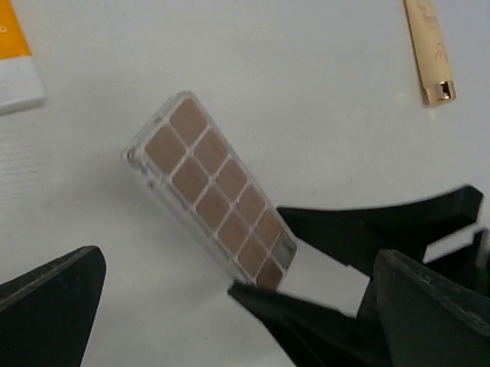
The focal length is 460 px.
Which side of the white cap located at (8, 86) needs a block so the palette can't slide sideways into it, right or left, from the camera's view?
right
Which side of the white cap located at (8, 86), right or left from the camera's view, is nearer to the palette for a hand to reach in?
right
If objects were handed over in order from the top of the image to the bottom, which of the palette or the white cap located at (8, 86) would be handed over last?
the palette
With y growing downward, would a filter keeping objects whose y is smaller than the y of the white cap located at (8, 86) keep the palette?
no
